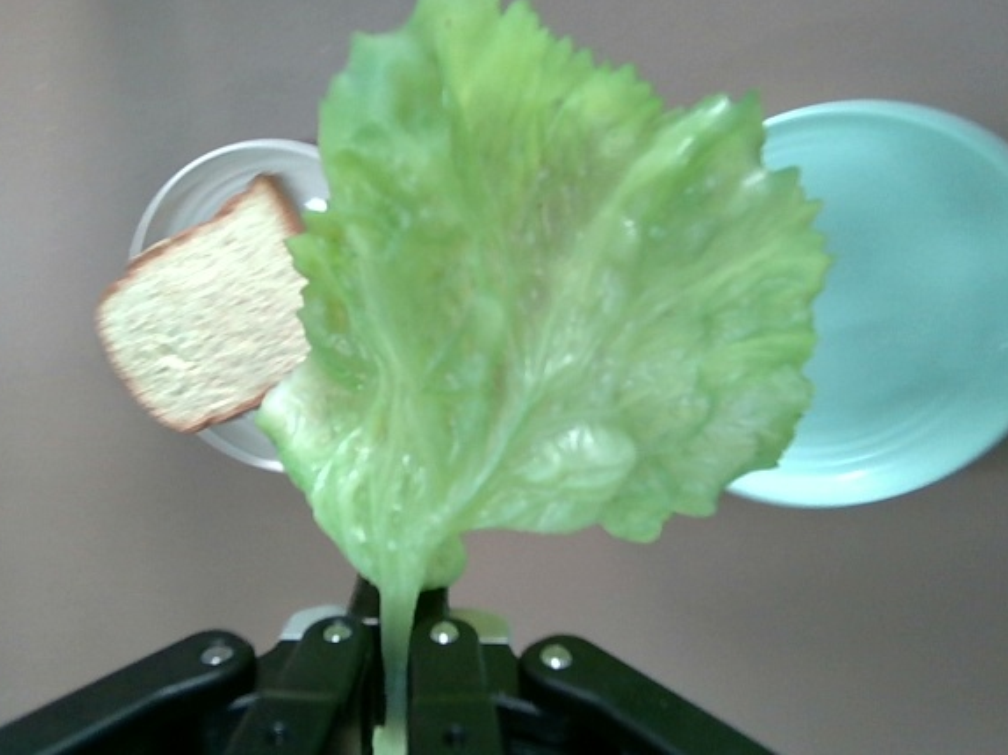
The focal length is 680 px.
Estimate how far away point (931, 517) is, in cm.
36.2
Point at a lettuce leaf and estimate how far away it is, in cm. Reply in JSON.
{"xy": [538, 299], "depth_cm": 12.1}
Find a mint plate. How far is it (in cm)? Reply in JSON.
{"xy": [928, 316], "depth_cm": 32.9}
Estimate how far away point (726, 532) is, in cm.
39.2
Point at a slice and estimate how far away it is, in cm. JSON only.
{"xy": [206, 323], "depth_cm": 38.1}
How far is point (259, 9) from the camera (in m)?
0.372
